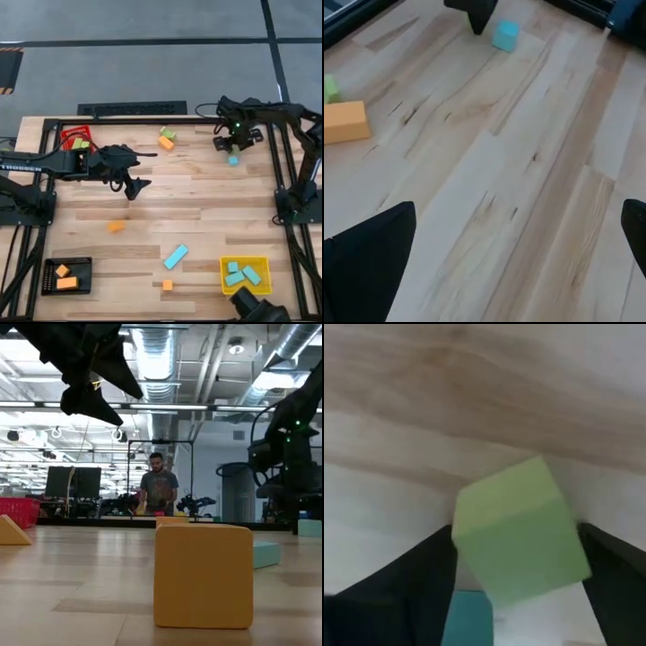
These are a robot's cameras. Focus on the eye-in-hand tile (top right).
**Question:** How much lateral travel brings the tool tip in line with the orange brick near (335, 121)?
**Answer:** Left 17.1 centimetres.

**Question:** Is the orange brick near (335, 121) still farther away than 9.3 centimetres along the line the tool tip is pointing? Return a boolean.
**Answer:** True

